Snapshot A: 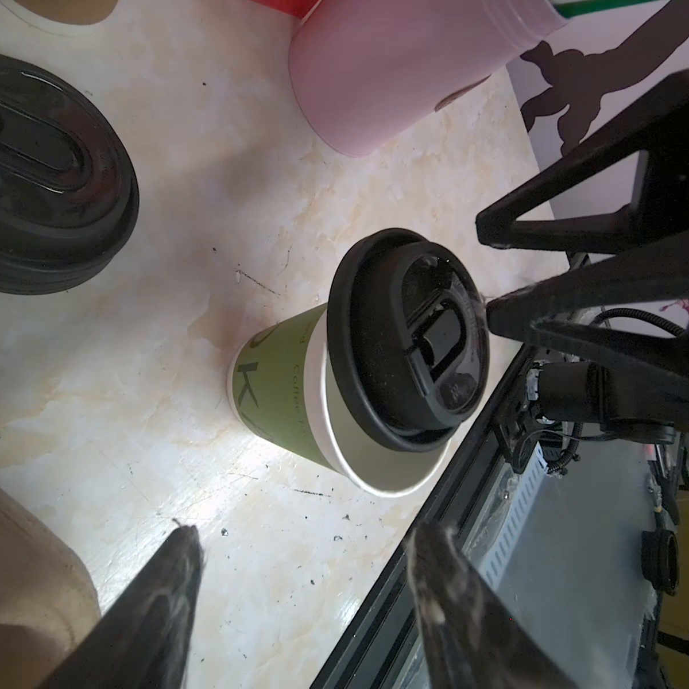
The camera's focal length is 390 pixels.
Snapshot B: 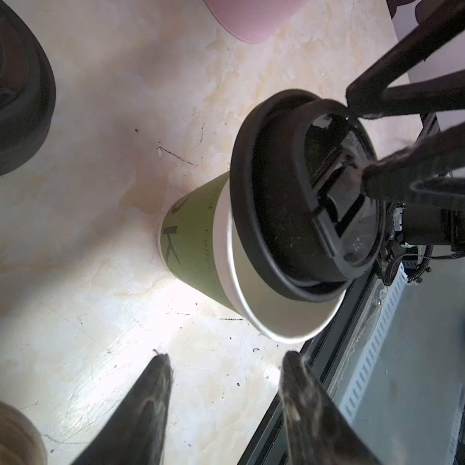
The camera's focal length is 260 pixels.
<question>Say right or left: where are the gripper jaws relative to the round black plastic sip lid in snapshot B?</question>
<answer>Left</answer>
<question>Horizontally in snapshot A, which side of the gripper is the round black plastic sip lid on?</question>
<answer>Left</answer>
